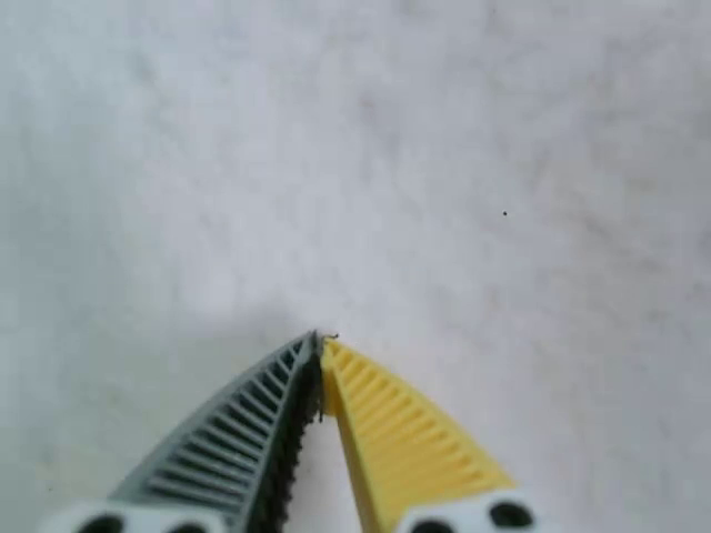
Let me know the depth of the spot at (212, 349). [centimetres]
13.5
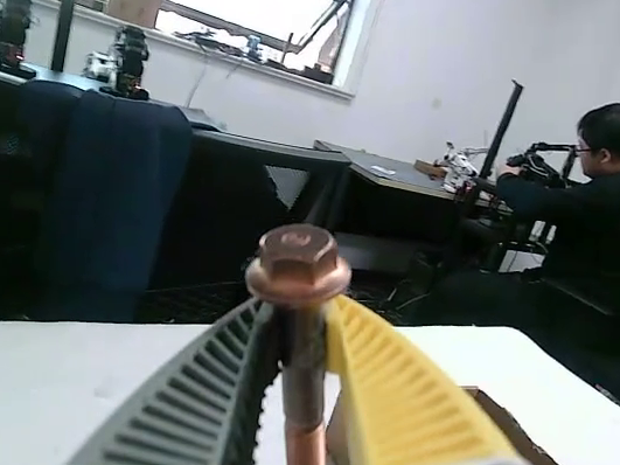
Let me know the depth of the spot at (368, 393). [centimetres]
9.2
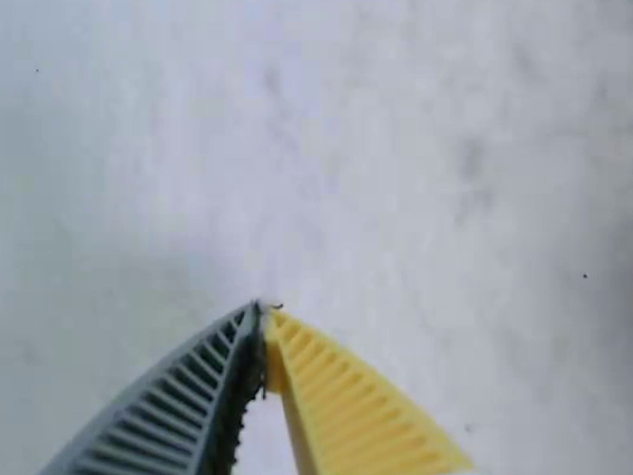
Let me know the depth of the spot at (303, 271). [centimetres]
16.3
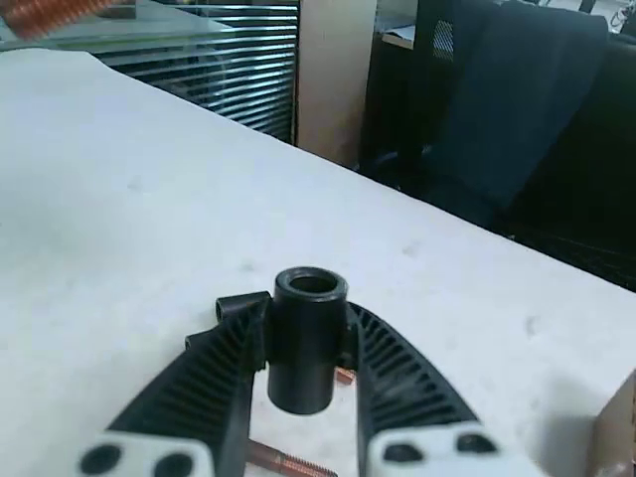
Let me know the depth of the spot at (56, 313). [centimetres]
27.1
